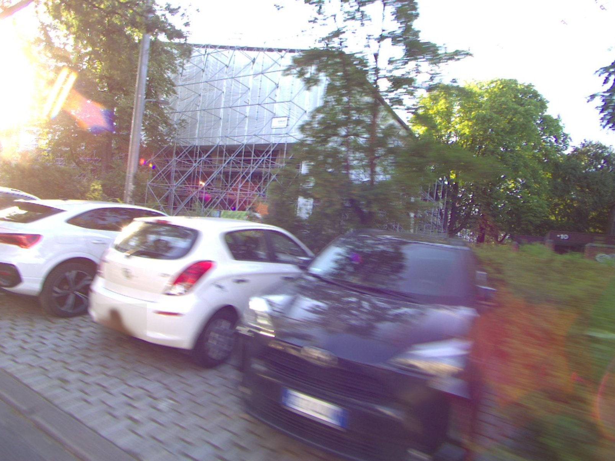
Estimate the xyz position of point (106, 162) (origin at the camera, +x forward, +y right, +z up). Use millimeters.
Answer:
(28659, -15523, 5025)

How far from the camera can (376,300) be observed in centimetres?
275

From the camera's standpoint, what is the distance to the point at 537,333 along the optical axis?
4.10 metres

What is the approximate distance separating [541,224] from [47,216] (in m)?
48.1

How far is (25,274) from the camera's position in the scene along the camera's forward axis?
4.48 meters

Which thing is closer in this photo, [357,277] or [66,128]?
[357,277]

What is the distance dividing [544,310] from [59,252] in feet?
19.5

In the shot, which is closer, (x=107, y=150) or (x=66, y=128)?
(x=66, y=128)

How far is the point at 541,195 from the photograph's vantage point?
40.7m

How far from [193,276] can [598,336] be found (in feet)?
11.8

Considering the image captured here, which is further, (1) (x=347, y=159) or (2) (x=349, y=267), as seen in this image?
(1) (x=347, y=159)

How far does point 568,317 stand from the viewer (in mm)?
4168

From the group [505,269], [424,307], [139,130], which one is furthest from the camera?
[139,130]

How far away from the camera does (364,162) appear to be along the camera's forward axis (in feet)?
29.1

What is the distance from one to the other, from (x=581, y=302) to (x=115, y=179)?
85.2 ft

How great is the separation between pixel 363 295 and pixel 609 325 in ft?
7.84

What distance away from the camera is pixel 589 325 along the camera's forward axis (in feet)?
12.9

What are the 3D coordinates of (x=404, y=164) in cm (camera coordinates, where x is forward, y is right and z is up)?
(655, 164, 107)

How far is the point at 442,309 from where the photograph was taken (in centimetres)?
267

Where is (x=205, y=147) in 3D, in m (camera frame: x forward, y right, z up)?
(30.56, -8.34, 6.47)

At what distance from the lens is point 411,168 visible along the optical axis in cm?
682

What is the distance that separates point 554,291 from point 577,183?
4652cm

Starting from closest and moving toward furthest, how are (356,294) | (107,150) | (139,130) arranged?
1. (356,294)
2. (139,130)
3. (107,150)
